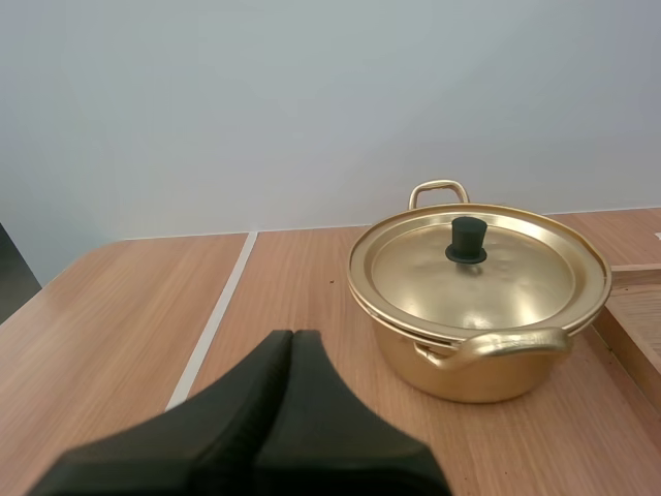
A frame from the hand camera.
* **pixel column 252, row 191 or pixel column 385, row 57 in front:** pixel column 385, row 57
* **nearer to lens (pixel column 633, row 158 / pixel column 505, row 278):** pixel column 505, row 278
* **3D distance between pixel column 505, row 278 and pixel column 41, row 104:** 0.505 meters
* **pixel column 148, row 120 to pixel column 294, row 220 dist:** 0.200 meters
